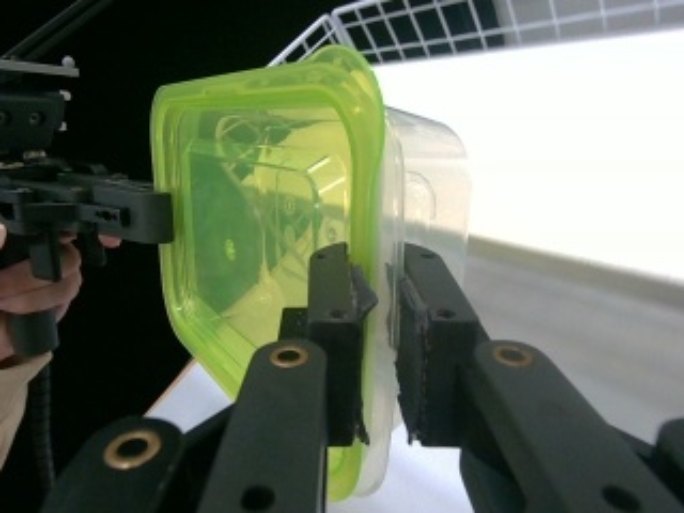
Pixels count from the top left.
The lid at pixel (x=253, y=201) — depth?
Approx. 18.7 centimetres
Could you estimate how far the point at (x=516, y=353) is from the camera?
Approx. 7.1 centimetres
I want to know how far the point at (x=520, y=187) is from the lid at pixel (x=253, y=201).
Approx. 34.6 centimetres
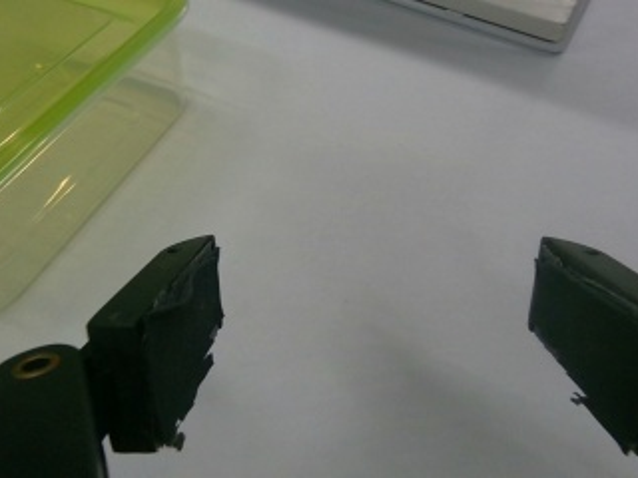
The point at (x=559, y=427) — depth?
Approx. 13.1 centimetres
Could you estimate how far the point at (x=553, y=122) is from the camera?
Approx. 19.5 centimetres
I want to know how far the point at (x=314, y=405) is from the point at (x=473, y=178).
Approx. 11.2 centimetres
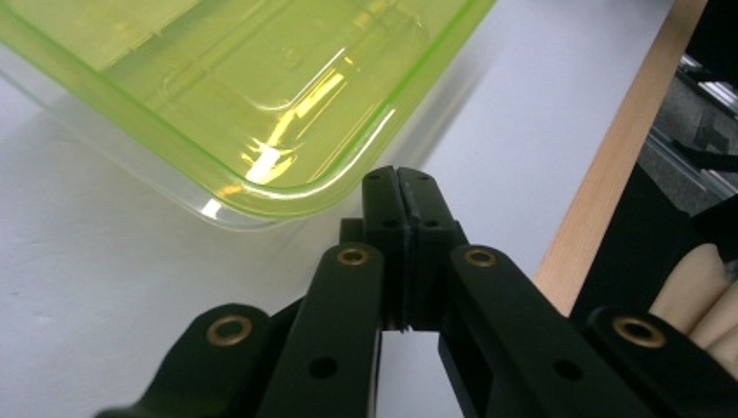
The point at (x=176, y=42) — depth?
Approx. 14.8 centimetres
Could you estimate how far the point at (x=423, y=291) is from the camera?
Approx. 8.6 centimetres
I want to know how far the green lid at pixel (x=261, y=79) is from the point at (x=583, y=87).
Approx. 17.1 centimetres
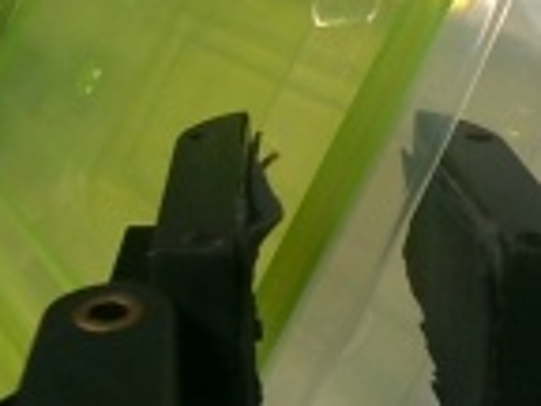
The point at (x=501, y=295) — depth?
Approx. 7.2 centimetres
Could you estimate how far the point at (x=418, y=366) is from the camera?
Approx. 14.2 centimetres
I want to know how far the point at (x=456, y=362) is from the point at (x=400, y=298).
Approx. 6.3 centimetres
